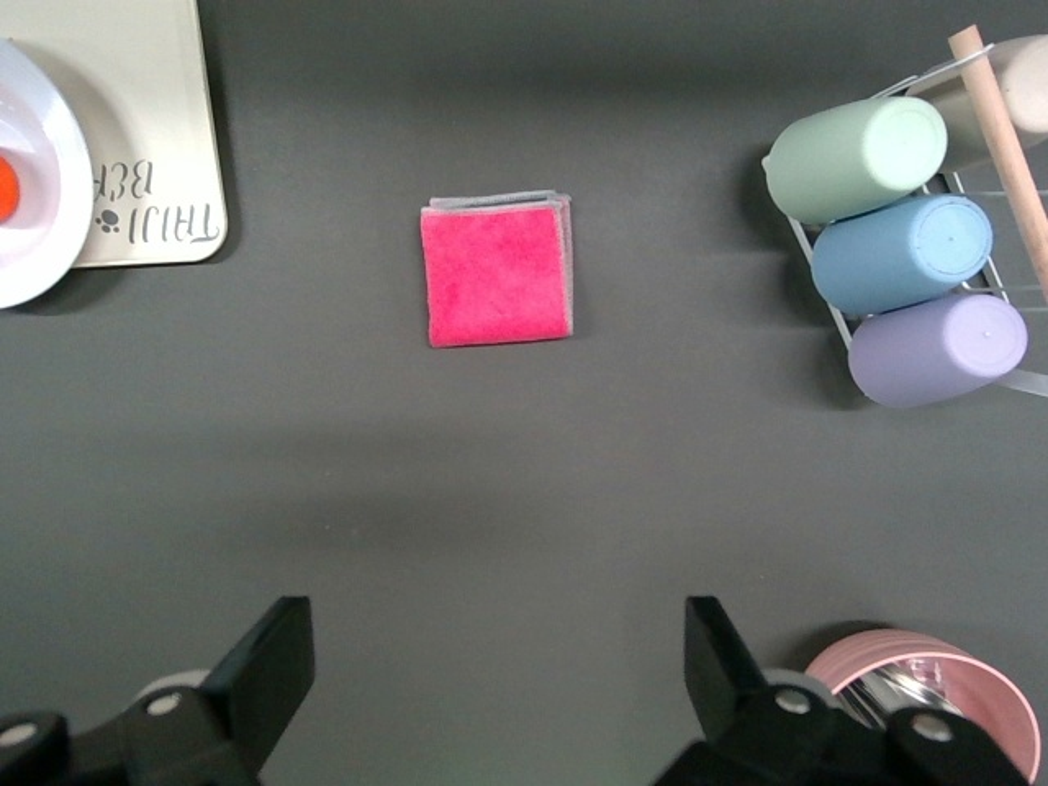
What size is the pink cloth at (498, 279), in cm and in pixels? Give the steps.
Actual size ~ 11.8 cm
Opposite edges: (493, 196), (503, 342)
Size in the image = sqrt((503 - 493)**2 + (342 - 196)**2) = 146 px
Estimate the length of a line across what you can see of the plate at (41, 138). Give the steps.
Actual size ~ 16.3 cm
Opposite edges: (46, 77), (46, 289)
Size in the image = 289 - 77 = 212 px
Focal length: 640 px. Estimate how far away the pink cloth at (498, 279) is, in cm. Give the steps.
Depth = focal length * actual size / size in the image = 640 * 11.8 / 146 = 51.7 cm
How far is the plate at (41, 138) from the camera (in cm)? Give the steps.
Depth = focal length * actual size / size in the image = 640 * 16.3 / 212 = 49.2 cm
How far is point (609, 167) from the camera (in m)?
0.515
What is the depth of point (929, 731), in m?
0.094
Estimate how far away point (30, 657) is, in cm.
62.0
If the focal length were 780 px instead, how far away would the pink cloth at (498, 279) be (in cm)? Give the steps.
Depth = focal length * actual size / size in the image = 780 * 11.8 / 146 = 63.0 cm
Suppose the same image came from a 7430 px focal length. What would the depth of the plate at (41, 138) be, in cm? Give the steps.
Depth = focal length * actual size / size in the image = 7430 * 16.3 / 212 = 571.3 cm
